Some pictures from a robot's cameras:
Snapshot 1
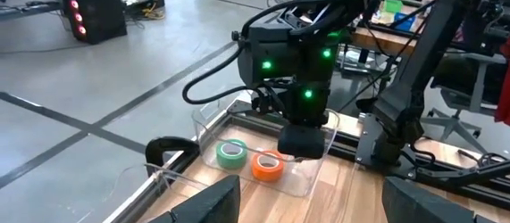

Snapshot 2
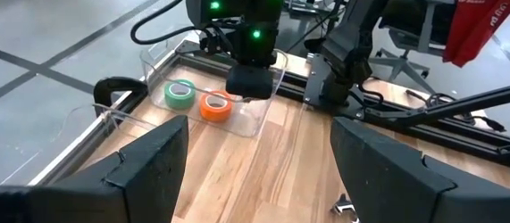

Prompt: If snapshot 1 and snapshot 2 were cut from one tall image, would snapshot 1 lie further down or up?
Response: up

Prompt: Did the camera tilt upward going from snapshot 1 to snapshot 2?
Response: no

